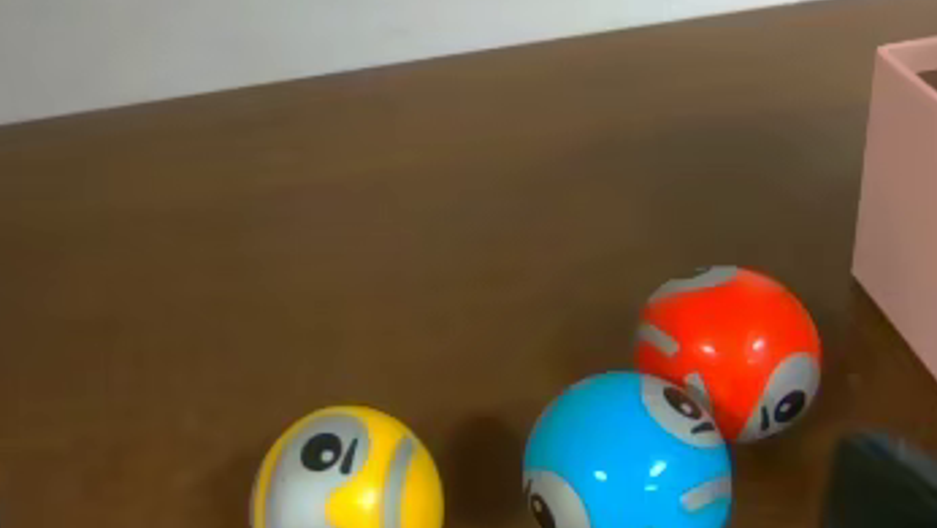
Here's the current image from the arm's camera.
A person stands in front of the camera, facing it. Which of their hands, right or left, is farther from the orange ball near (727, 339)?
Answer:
right
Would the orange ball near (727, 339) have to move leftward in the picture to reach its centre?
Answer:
yes
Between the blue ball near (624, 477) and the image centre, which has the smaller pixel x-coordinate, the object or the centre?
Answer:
the centre
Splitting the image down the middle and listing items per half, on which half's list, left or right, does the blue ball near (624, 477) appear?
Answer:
right
